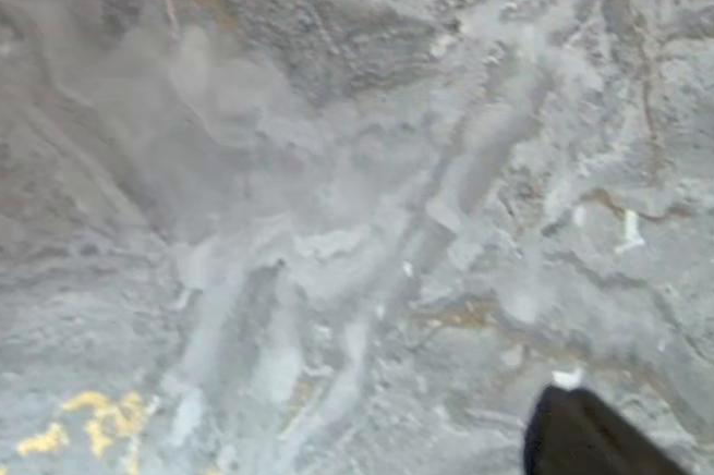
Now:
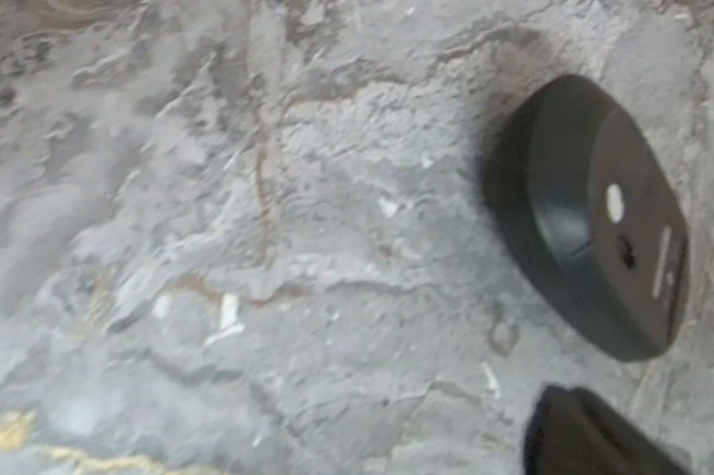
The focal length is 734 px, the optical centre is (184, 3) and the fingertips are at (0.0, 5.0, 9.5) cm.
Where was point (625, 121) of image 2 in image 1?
out of view
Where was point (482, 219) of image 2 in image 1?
out of view
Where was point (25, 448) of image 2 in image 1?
[486, 329]
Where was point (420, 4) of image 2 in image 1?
out of view
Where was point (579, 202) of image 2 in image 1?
out of view
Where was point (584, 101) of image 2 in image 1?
out of view
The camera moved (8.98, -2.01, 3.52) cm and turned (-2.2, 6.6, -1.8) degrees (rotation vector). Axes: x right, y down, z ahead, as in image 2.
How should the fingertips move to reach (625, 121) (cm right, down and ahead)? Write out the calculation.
Match in image 1: out of view, so can't triangulate
Depth by eye ~ 22.6 cm
Right of the camera ~ 13.6 cm
Down from the camera ~ 3.4 cm
From the fingertips = (right, down, depth) - fingertips = (13.6, 3.4, 22.6) - (0.0, 5.0, 9.5) = (13.6, -1.6, 13.1) cm
Would closing now pinch that exact spot? no
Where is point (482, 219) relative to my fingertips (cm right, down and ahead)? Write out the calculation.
Match in image 1: out of view, so can't triangulate
Depth by eye ~ 23.2 cm
Right of the camera ~ 9.4 cm
Down from the camera ~ 6.4 cm
From the fingertips = (right, down, depth) - fingertips = (9.4, 6.4, 23.2) - (0.0, 5.0, 9.5) = (9.4, 1.4, 13.7) cm
Would closing now pinch that exact spot? no
